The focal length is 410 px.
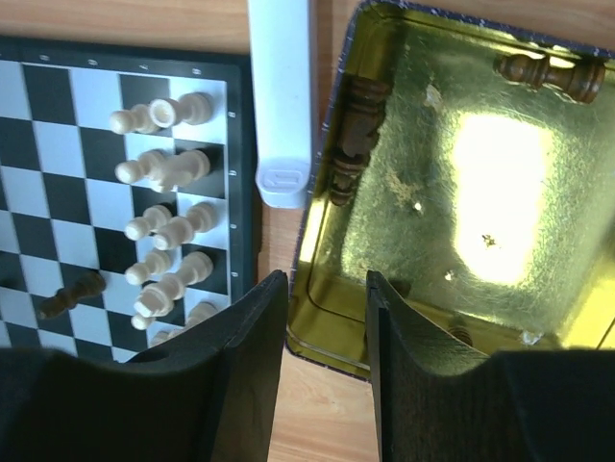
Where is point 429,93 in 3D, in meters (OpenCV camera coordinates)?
(0.061, -0.068, 0.200)

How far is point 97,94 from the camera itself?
24.2cm

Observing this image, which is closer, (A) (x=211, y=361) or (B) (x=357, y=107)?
(A) (x=211, y=361)

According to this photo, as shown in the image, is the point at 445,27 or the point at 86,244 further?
the point at 86,244

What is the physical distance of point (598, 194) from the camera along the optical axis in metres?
0.191

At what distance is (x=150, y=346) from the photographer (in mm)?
296

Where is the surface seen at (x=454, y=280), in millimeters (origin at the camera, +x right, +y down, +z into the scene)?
(84, 28, 231)

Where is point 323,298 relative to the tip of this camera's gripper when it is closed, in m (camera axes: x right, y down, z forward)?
(0.003, 0.021, 0.096)

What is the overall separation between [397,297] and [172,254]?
0.187 m

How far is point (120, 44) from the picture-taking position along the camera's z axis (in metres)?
0.243

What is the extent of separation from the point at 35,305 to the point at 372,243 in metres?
0.257

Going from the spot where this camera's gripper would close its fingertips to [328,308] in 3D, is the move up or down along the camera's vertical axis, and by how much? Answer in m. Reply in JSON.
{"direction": "down", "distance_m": 0.027}

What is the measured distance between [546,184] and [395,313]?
5.73 inches

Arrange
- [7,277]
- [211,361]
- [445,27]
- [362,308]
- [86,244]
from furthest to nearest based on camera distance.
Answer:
[7,277]
[86,244]
[362,308]
[445,27]
[211,361]

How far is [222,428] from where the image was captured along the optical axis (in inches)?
2.76

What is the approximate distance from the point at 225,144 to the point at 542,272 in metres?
0.186

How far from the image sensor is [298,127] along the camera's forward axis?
8.26 inches

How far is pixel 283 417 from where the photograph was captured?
30.8cm

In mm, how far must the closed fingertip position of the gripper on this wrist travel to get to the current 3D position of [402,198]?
93

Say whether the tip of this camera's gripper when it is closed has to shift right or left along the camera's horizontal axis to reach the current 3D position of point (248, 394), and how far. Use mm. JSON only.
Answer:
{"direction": "left", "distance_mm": 19}

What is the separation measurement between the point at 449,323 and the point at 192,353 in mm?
190

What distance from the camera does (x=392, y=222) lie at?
0.228 m

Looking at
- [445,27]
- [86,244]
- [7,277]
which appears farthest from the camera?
[7,277]

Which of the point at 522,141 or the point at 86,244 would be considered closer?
the point at 522,141

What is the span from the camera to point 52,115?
0.256 meters

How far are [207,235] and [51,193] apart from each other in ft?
0.362

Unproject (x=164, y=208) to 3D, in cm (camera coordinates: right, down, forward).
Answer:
(-8.4, -1.3, 25.3)
